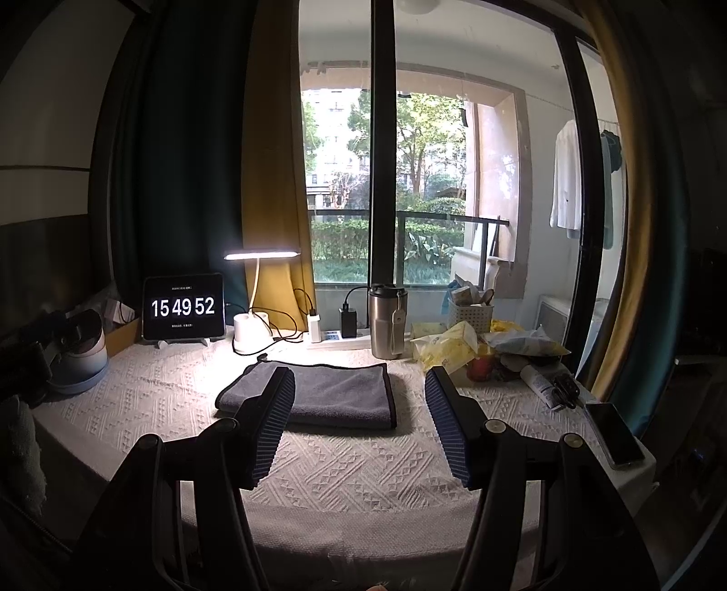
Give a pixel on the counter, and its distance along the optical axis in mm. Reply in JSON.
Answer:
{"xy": [355, 473], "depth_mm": 312}

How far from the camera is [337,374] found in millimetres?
553

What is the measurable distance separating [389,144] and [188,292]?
70.5 cm

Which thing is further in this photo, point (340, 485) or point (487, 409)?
point (487, 409)

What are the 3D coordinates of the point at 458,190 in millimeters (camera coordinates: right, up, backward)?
(948, 1026, -2439)

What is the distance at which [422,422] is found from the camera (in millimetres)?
411

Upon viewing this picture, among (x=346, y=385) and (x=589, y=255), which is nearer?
(x=346, y=385)

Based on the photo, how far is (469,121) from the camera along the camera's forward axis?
2168 millimetres

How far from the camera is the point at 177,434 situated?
0.34 metres

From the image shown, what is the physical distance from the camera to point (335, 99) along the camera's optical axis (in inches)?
42.71

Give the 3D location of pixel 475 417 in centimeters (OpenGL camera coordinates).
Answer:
(3.9, -4.0, -8.3)

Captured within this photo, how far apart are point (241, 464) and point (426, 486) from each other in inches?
12.10

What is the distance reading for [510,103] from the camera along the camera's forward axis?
1.80 meters

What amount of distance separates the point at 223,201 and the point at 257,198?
107 mm

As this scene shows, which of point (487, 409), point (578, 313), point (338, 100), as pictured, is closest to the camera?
point (487, 409)

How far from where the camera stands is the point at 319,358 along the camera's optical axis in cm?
62.5

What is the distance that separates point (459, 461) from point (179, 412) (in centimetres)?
49.4

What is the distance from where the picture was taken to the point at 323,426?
40.4cm
